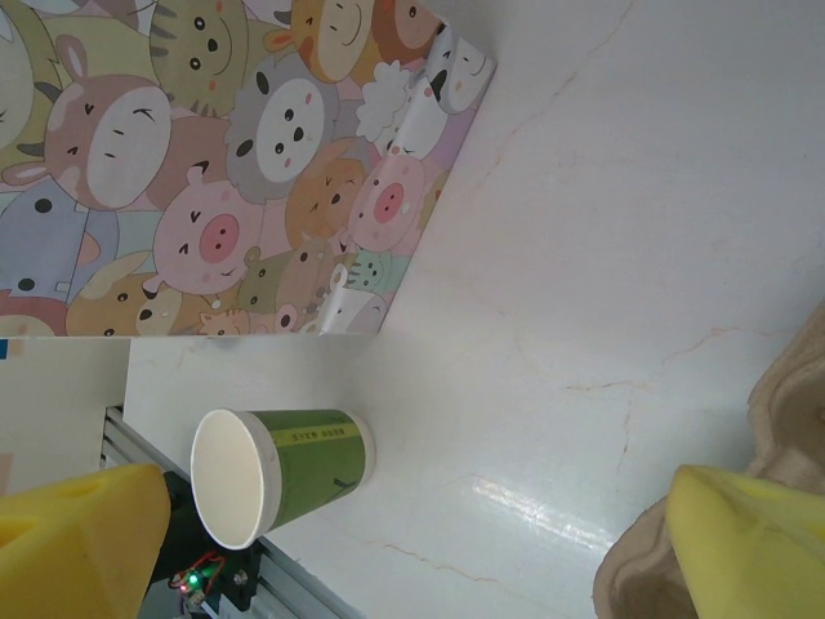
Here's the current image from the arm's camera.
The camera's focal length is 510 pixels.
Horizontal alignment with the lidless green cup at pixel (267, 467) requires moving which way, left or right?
Confirmed: left.
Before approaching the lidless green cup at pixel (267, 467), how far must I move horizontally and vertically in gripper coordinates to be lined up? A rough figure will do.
Move the gripper 9 centimetres to the left and 15 centimetres down.
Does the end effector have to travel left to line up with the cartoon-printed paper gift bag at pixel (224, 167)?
Yes
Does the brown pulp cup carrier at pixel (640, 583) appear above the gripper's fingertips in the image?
No.
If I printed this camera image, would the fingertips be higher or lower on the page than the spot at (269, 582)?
In the camera image, the fingertips appear higher than the spot at (269, 582).
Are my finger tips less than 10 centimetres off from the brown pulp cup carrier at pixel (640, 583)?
No
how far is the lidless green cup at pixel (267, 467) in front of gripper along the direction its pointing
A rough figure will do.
It's 16 centimetres.
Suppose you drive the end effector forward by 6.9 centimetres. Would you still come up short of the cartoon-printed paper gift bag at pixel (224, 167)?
Yes
